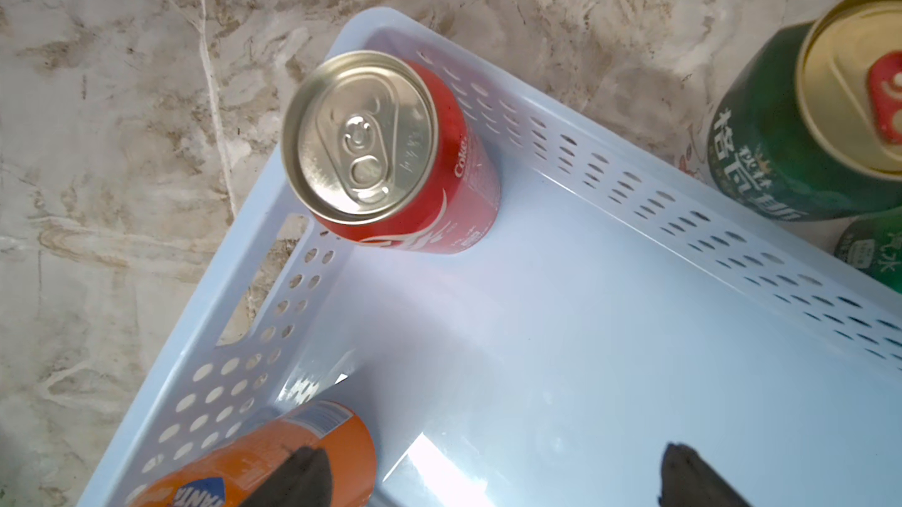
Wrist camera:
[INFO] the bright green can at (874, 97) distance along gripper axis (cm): 6.0
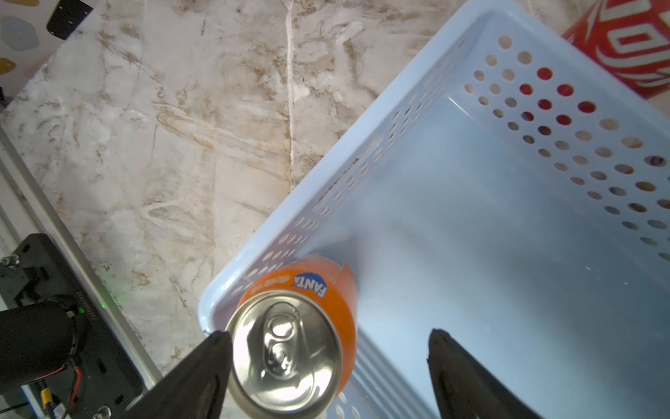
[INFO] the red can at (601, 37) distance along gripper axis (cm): 9.5
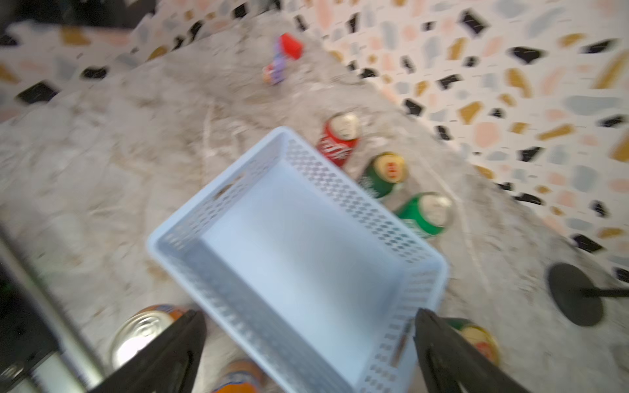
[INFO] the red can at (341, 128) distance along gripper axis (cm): 31.0
